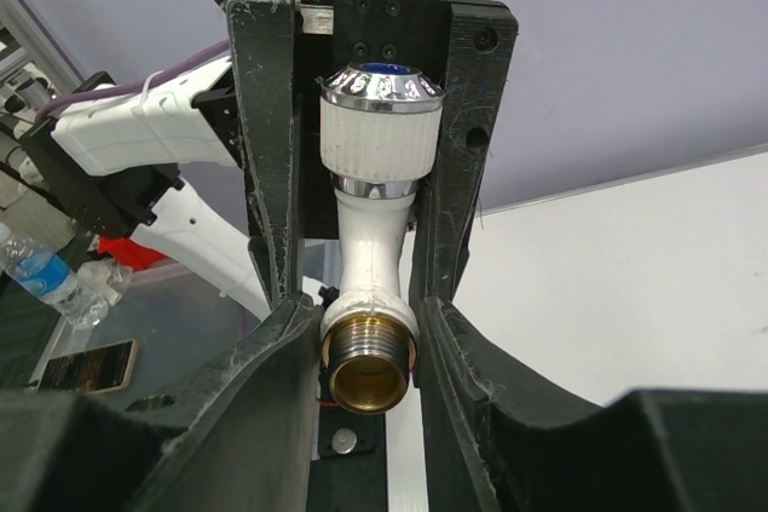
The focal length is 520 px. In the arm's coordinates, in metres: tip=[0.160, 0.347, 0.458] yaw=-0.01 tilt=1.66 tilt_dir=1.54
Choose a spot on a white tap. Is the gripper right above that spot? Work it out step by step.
White tap: at (373, 234)
Going straight down, the gripper lands at: (370, 301)
Error right in the picture ≈ 0.003 m
Error up in the picture ≈ 0.019 m
Picture right, in the arm's axes = (cos(yaw), sin(yaw)) = (cos(-0.01), sin(-0.01)) = (1.000, -0.010)
Picture up, in the arm's axes = (-sin(yaw), cos(yaw)) = (0.010, 1.000)
Move = error right × picture right + error up × picture up = 0.003 × (1.000, -0.010) + 0.019 × (0.010, 1.000) = (0.003, 0.019) m
New position = tip + move = (0.160, 0.347) + (0.003, 0.019) = (0.163, 0.366) m
Distance to move = √(0.003² + 0.019²) = 0.019 m
Lined up (within 0.02 m)? 0.019 < 0.02, so yes
